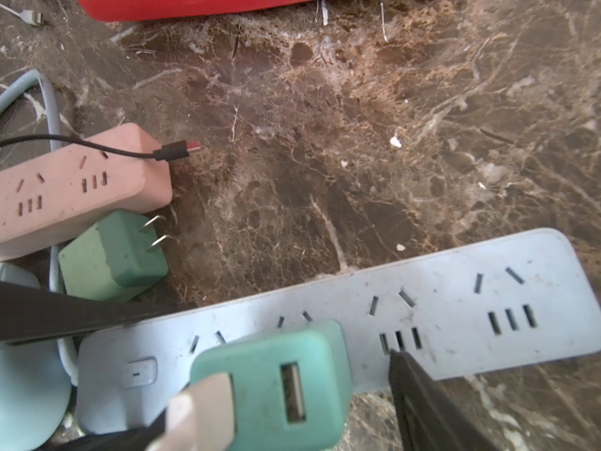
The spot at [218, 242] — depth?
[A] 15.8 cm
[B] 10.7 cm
[A] 15.8 cm

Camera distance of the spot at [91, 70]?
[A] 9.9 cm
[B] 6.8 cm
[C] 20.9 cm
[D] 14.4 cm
[C] 20.9 cm

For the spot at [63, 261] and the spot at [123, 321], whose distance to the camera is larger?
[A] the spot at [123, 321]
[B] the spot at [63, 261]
[B] the spot at [63, 261]

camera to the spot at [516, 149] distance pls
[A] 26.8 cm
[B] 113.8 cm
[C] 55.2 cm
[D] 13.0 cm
[D] 13.0 cm

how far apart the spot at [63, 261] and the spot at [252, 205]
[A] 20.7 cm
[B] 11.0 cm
[B] 11.0 cm

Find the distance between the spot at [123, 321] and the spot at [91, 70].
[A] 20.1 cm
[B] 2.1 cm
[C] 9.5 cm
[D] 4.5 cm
[A] 20.1 cm

